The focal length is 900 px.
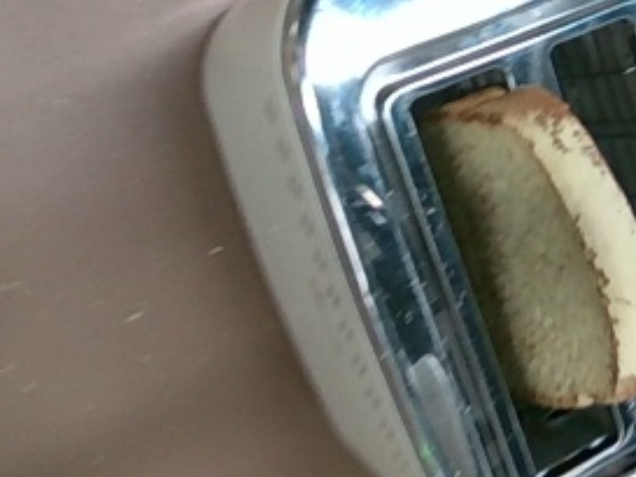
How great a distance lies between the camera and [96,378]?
435 mm

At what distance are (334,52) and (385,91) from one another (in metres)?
0.019

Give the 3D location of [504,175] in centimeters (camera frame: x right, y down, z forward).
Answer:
(5.6, -1.9, 26.8)

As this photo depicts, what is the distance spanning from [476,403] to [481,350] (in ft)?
0.059

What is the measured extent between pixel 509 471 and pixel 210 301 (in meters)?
0.192

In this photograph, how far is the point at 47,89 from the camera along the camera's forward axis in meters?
0.415

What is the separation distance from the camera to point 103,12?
41.7 cm

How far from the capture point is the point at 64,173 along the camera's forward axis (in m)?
0.421

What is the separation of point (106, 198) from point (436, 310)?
0.198m

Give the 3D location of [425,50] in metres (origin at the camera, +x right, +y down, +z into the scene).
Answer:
(0.033, -0.058, 0.272)

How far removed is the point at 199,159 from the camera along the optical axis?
0.436 meters

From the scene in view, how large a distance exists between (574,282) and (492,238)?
39 millimetres

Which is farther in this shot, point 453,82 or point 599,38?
point 599,38

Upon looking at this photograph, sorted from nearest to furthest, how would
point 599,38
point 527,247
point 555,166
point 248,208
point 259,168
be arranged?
1. point 555,166
2. point 527,247
3. point 599,38
4. point 259,168
5. point 248,208

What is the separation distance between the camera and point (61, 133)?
418mm

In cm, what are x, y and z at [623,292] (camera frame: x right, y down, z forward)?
(8.5, 1.5, 24.5)

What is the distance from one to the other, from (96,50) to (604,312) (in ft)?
0.881

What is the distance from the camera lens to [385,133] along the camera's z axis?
273 millimetres

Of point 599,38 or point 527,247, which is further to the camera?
point 599,38

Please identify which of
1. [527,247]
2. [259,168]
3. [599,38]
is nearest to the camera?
[527,247]

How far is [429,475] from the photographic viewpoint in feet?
0.964

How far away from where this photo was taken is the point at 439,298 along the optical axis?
0.287 metres

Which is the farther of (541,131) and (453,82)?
(453,82)
